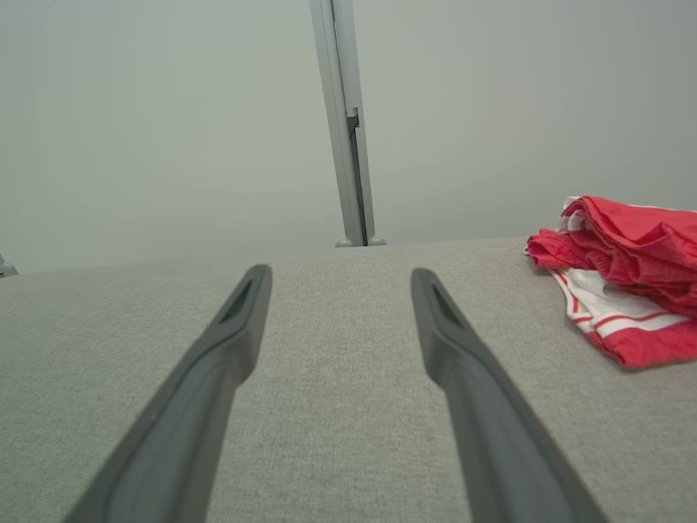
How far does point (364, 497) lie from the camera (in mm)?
184

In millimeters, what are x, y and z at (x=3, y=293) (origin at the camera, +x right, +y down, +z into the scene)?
(-501, 46, 495)

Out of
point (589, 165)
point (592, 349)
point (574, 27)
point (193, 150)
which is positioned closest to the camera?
point (592, 349)

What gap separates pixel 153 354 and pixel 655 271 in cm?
38.3

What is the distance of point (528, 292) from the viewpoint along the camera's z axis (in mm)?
321

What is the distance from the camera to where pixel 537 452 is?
0.189ft

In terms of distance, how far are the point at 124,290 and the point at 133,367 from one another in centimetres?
17.6

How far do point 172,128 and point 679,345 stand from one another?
2.701 feet

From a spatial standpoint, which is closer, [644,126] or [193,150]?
[644,126]

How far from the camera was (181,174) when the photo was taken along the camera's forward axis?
0.764 meters

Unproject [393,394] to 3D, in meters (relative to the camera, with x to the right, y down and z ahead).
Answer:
(0.030, 0.087, 0.237)

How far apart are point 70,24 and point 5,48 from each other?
0.177m

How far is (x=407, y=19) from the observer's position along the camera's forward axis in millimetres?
570

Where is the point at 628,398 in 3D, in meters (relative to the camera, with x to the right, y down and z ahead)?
(0.171, 0.084, 0.215)

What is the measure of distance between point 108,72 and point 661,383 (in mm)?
927

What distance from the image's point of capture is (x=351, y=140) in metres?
0.697

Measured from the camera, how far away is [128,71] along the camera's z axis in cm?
67.2

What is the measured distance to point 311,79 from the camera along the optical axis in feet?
2.087

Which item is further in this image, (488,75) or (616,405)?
(488,75)

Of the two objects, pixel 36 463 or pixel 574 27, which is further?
pixel 574 27

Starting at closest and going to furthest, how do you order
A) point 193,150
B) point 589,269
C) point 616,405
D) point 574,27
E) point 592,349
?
point 616,405, point 592,349, point 589,269, point 574,27, point 193,150

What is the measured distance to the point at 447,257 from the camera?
408mm

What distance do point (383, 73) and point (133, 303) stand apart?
20.75 inches
